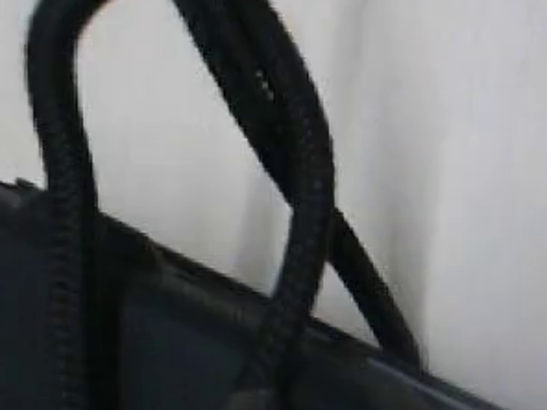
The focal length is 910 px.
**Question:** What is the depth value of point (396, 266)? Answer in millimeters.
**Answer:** 184 millimeters.

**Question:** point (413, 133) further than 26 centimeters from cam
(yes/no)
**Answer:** No.

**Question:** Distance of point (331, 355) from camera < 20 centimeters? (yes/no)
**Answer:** Yes.

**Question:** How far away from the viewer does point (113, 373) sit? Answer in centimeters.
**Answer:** 12.9 centimeters.

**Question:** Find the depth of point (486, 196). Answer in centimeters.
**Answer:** 18.0 centimeters.

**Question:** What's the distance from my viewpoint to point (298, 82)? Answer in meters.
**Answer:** 0.123 meters.

